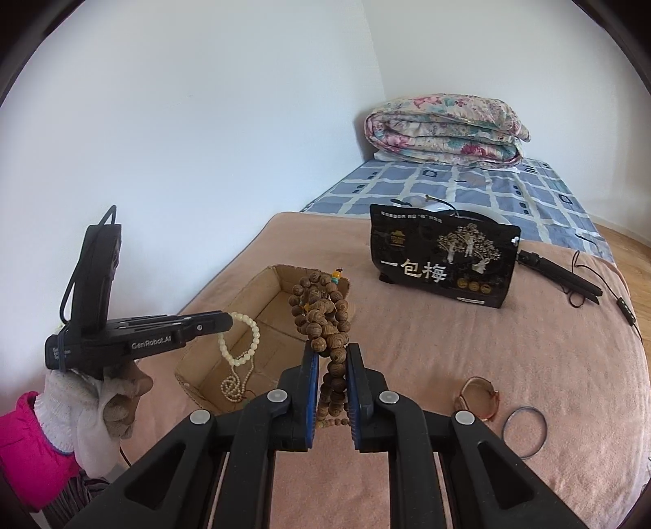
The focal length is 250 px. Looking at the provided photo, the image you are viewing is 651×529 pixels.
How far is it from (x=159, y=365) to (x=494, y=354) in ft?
1.900

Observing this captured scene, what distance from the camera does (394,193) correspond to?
2.472 feet

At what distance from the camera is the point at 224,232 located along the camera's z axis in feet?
1.909

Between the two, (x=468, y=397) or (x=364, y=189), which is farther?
(x=364, y=189)

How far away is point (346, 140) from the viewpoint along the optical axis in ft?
3.137

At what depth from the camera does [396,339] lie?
346 millimetres

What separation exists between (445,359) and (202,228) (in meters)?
0.554

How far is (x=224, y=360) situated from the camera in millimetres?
371

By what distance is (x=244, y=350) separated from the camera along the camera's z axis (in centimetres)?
38.3

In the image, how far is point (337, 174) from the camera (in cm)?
97.1

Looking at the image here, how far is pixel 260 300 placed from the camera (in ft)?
1.426

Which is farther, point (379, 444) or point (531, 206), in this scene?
point (531, 206)

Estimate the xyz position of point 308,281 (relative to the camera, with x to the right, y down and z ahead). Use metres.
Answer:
(-0.010, -0.001, 0.134)

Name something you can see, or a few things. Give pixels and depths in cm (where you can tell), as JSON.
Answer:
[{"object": "watch", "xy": [478, 399], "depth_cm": 24.5}, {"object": "long brown wooden bead string", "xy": [322, 313]}, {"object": "pink blanket", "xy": [448, 334], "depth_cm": 33.1}, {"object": "black printed bag", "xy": [444, 261], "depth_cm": 35.4}, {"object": "folded quilt", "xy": [444, 128], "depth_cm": 83.4}, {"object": "dark bangle", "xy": [524, 431]}]

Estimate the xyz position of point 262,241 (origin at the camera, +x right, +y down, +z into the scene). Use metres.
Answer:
(-0.170, -0.109, 0.643)

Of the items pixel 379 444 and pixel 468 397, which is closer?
pixel 379 444

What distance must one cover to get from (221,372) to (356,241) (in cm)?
39.1

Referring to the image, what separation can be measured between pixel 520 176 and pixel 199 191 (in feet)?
3.847
